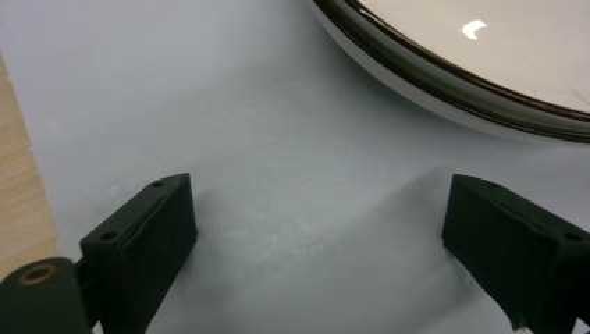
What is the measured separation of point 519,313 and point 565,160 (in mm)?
75

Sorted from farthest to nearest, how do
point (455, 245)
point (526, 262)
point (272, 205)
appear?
point (272, 205) → point (455, 245) → point (526, 262)

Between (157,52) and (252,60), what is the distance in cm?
3.9

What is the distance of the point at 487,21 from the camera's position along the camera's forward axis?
4.49 inches

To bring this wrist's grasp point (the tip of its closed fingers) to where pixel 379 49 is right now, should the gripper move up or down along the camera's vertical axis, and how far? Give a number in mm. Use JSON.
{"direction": "up", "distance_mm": 38}

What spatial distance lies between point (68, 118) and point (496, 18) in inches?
6.58

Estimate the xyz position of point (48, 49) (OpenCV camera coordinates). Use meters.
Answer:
(-0.101, -0.048, 0.123)

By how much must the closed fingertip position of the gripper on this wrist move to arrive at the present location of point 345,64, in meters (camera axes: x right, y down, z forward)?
(0.011, -0.048, 0.006)

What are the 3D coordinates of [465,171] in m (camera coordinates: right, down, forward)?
(0.061, 0.002, 0.107)

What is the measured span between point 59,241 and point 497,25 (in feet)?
0.58

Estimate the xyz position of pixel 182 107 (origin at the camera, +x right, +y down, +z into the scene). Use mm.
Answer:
(-43, -23, 115)

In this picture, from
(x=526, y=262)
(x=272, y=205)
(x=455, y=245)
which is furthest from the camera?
(x=272, y=205)

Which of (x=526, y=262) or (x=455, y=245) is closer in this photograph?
(x=526, y=262)

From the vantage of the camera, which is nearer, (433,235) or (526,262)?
(526,262)

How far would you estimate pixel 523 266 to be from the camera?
0.199 ft

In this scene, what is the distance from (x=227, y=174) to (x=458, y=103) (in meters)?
0.07

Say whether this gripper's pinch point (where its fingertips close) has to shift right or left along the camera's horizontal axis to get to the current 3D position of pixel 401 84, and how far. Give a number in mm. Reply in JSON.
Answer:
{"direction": "right", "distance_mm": 20}

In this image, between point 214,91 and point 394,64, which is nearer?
point 394,64

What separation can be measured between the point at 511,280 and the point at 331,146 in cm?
6.5

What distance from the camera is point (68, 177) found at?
0.11 m

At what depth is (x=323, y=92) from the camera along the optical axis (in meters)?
0.12

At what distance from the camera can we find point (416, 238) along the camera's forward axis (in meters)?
0.10

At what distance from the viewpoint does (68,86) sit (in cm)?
11.8

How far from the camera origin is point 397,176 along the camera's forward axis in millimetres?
106

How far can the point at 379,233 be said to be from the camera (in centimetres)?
10.1

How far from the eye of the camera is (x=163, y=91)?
0.383 ft

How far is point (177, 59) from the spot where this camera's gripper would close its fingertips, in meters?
0.08
